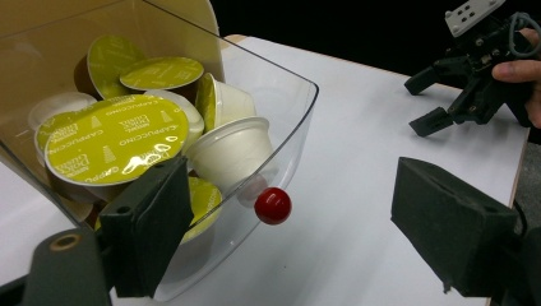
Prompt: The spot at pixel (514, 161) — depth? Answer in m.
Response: 0.296 metres

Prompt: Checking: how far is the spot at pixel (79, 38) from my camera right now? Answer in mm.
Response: 176 millimetres

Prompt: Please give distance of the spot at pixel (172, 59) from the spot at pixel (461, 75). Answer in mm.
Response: 353 millimetres

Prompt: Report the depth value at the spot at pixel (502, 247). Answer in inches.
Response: 2.5 inches

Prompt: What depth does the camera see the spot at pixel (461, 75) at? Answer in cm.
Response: 35.1 centimetres

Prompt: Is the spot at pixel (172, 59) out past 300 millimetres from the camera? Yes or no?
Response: no

